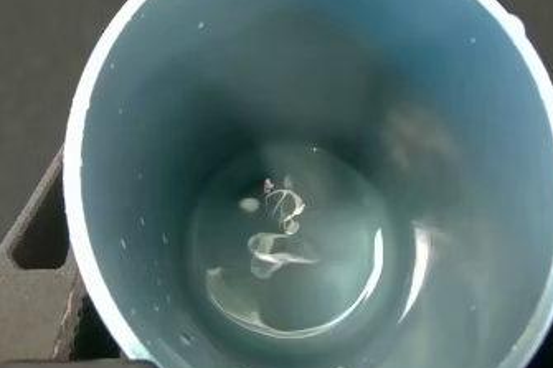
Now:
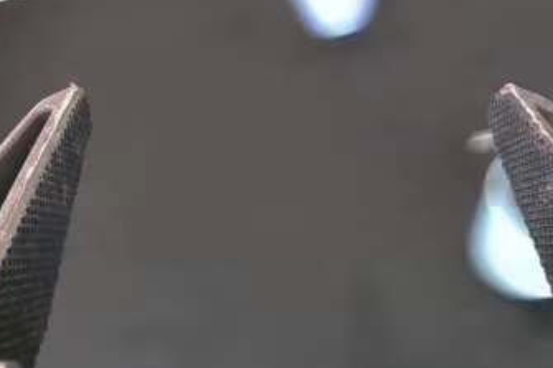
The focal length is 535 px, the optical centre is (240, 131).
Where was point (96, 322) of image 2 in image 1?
out of view
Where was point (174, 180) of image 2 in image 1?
out of view
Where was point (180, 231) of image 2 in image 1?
out of view
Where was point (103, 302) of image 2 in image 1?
out of view
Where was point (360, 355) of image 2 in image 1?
out of view
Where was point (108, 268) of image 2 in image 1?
out of view
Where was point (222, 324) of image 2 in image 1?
out of view
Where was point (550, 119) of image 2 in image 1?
on the gripper
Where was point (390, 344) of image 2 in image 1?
out of view
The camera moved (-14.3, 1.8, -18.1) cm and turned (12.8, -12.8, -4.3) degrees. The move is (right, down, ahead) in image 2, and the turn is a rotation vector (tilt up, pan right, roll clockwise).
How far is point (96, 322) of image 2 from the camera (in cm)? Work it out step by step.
In image 1: out of view, so can't triangulate
Depth ~ 40.0 cm
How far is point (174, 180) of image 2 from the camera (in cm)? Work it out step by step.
In image 1: out of view, so can't triangulate
Depth ~ 45.3 cm
